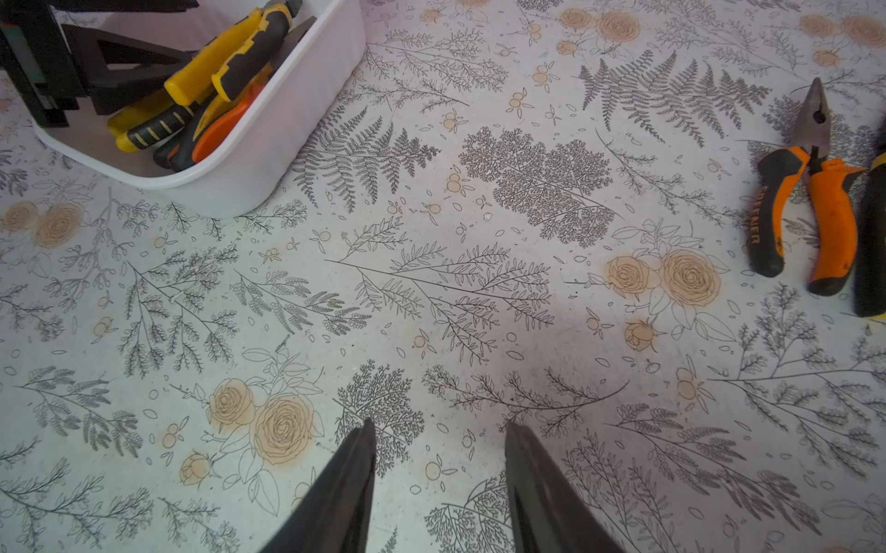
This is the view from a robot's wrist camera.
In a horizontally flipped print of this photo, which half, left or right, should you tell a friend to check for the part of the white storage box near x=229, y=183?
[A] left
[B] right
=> B
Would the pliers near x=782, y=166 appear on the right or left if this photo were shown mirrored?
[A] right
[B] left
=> B
